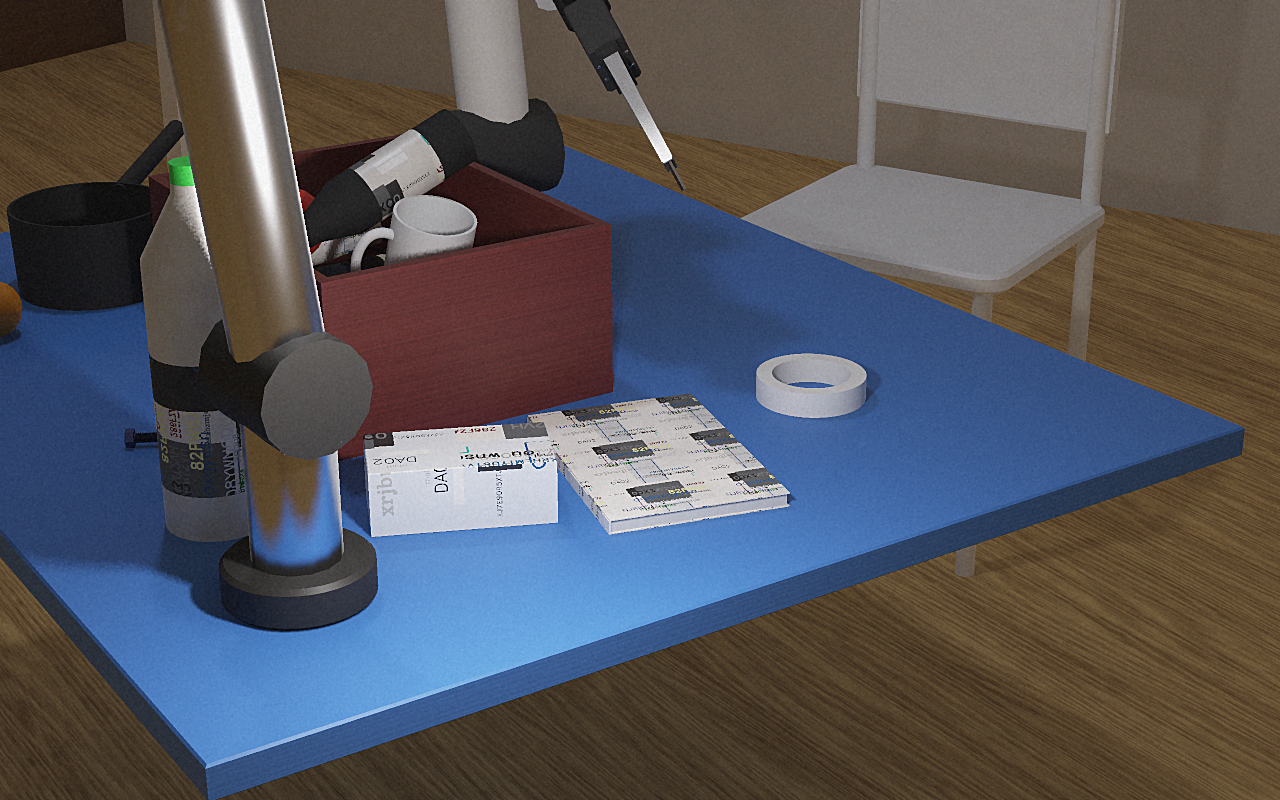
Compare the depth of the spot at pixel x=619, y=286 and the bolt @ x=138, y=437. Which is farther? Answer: The spot at pixel x=619, y=286.
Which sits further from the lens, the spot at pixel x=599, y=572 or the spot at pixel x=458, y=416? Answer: The spot at pixel x=458, y=416.
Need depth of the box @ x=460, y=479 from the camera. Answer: ~1.68 metres.
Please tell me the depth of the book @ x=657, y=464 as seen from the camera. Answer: ~1.79 metres.
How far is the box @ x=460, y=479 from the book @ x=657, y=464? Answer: ~0.20 metres.
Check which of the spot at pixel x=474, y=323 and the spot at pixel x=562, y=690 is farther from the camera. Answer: The spot at pixel x=562, y=690.
